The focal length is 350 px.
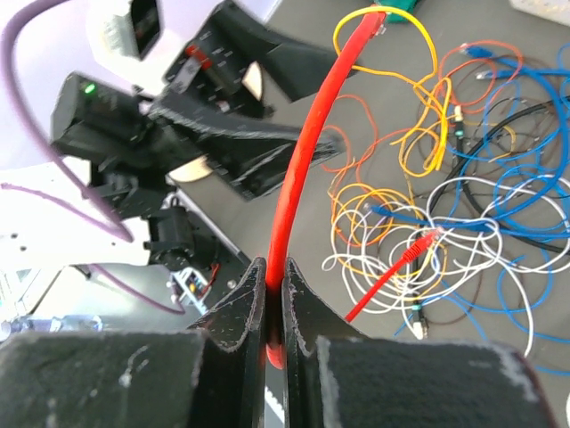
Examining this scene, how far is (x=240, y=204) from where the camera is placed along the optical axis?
633mm

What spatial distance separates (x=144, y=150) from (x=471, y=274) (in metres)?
0.394

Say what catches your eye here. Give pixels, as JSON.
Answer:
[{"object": "thick red cable", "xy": [297, 169]}]

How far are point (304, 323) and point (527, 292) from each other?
0.420m

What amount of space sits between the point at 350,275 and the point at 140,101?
350 millimetres

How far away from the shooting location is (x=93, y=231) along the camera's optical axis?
439 millimetres

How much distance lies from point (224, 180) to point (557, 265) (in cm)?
38.0

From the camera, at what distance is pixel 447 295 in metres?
0.431

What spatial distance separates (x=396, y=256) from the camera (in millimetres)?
473

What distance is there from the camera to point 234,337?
6.9 cm

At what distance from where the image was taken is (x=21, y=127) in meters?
0.601

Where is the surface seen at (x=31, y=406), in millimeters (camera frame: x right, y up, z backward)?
(-21, -16, -29)

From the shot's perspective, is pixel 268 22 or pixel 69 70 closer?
pixel 69 70

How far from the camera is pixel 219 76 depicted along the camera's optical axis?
27.2 centimetres

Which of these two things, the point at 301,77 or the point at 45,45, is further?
the point at 45,45

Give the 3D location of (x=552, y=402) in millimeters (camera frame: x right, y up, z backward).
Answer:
(279, -193, -360)

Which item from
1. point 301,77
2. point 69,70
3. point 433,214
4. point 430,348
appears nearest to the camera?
point 430,348

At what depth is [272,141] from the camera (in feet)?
0.754
